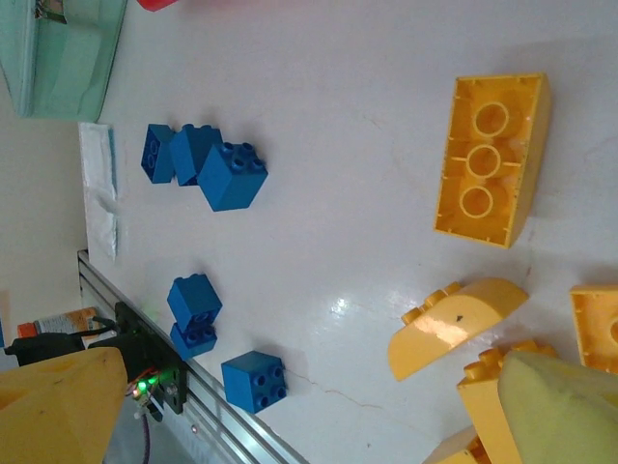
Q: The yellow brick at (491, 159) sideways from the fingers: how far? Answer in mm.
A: 72 millimetres to the right
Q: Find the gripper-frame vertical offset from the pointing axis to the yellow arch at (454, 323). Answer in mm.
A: 31 millimetres down
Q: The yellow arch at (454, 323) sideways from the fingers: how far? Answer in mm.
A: 59 millimetres to the right
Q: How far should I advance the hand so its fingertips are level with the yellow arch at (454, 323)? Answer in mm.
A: 54 millimetres
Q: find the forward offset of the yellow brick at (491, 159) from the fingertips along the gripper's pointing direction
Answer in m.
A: 0.08 metres
